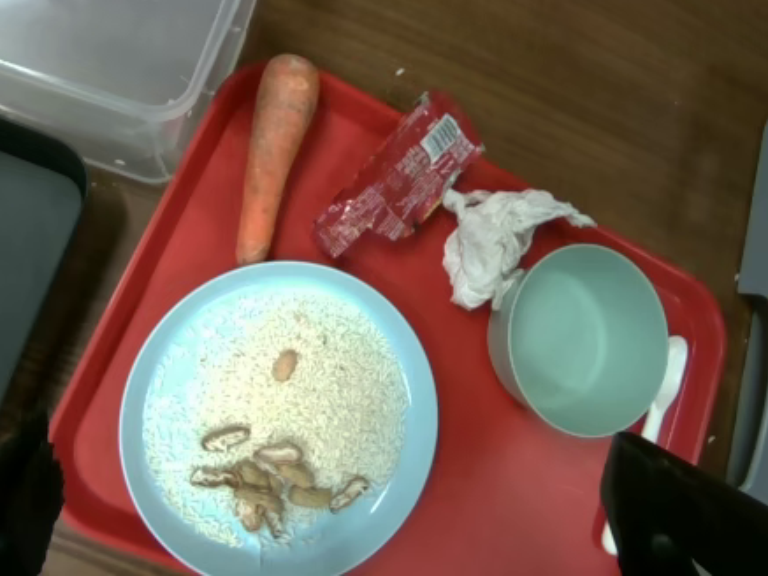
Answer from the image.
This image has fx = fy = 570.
In a left-right flipped copy of this image, is the gripper to the right or left of the white tissue?
right
Which way, left or right in the image, would the white tissue be shoved if the carrot were pushed straight into it?
right
Measuring sideways from the red serving tray @ (508, 515), which edge of the frame, left or right, could a ruler reach in the shortest distance?
right
